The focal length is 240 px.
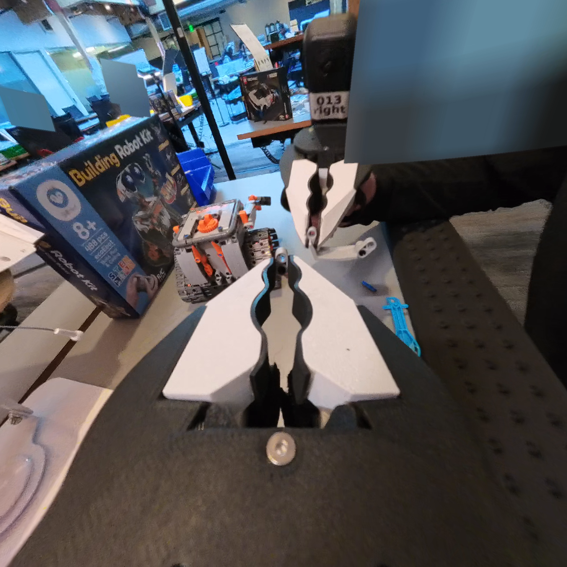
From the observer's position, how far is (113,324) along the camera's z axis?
398mm

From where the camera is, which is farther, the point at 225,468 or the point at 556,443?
the point at 556,443

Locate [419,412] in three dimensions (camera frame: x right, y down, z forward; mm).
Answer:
(34, 32, 59)

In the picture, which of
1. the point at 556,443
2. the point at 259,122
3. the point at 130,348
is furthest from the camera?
the point at 259,122

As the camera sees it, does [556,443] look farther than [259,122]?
No

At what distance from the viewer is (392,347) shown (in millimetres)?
76

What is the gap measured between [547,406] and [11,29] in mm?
8602

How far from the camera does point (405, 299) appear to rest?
0.992ft

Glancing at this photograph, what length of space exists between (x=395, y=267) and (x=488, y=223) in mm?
1611

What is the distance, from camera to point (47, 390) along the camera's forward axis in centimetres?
32.6

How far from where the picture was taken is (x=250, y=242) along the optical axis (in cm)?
34.7

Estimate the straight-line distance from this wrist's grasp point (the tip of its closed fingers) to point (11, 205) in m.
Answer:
0.309

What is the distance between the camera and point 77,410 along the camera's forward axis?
29.7 cm

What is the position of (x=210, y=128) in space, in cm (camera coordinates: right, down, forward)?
(-43.4, -92.6, 141.9)

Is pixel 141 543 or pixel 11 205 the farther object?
pixel 11 205

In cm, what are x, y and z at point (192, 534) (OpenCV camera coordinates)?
(-1.5, 4.1, 3.9)

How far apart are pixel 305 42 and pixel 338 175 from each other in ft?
0.344

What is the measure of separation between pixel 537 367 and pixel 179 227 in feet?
1.395

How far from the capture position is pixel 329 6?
14.143 feet

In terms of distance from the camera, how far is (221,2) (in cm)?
496.1

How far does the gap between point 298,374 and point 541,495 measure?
0.219 meters

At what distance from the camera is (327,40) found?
18.7 centimetres

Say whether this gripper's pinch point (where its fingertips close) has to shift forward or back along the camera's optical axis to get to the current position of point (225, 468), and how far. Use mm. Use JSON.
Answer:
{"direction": "back", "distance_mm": 105}

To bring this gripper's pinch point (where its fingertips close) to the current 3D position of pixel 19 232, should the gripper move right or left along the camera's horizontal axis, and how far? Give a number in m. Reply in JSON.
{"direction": "left", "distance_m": 0.283}

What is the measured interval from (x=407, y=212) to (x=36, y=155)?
3.561 meters

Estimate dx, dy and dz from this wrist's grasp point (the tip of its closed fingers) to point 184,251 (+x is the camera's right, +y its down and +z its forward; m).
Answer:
(-0.132, -0.027, 0.165)

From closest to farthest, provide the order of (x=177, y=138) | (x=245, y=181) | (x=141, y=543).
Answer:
1. (x=141, y=543)
2. (x=245, y=181)
3. (x=177, y=138)
